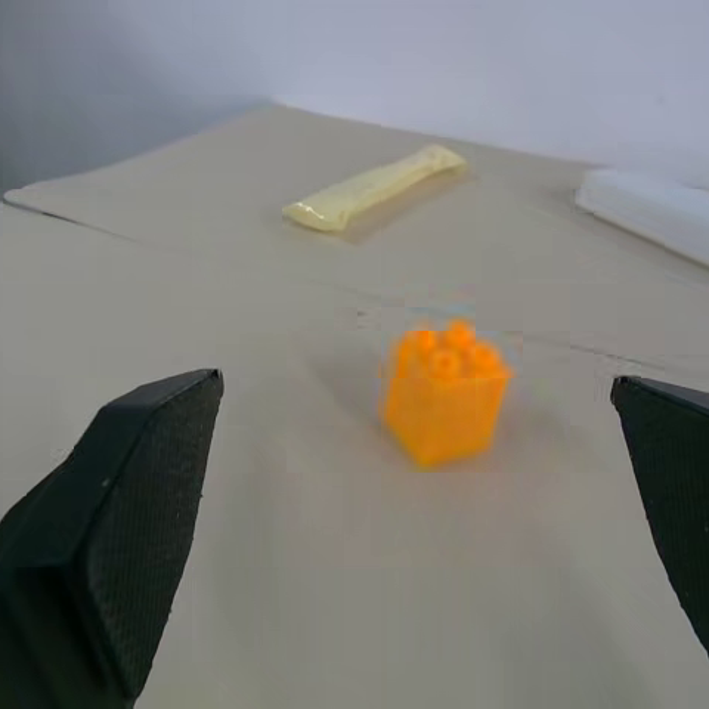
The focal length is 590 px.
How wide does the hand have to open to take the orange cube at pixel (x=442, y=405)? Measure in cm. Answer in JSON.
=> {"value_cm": 4.1}
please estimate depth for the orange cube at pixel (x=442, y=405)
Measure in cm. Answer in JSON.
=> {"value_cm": 20.0}
